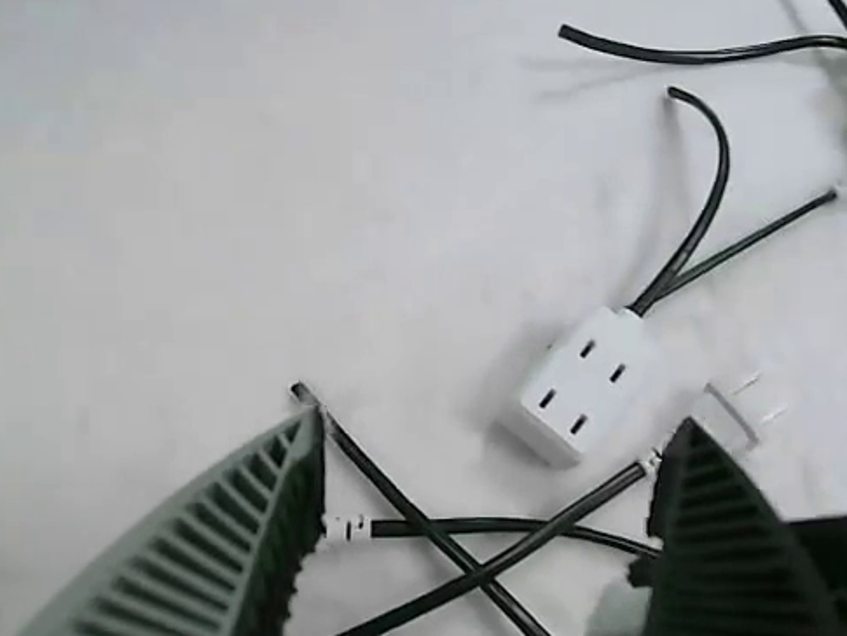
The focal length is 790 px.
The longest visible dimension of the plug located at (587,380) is 6 centimeters.
